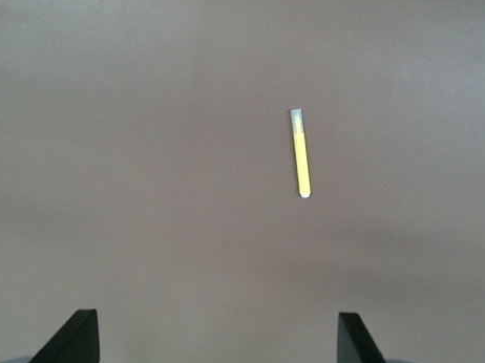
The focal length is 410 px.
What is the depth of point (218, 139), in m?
0.604
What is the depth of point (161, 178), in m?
0.615
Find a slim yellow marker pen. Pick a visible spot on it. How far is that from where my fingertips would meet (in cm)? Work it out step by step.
Where the fingertips would meet: at (222, 322), depth ≈ 16.4 cm
Slim yellow marker pen: at (296, 114), depth ≈ 59.4 cm
Forward = object depth − fingertip depth = 59.4 − 16.4 = 43.0 cm
Right of the fingertips ≈ 8.0 cm
Down from the fingertips ≈ -14.7 cm
Total distance = √(forward² + right² + down²) = √(43.0² + 8.0² + (-14.7)²) = 46.1 cm
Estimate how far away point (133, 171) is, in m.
0.613
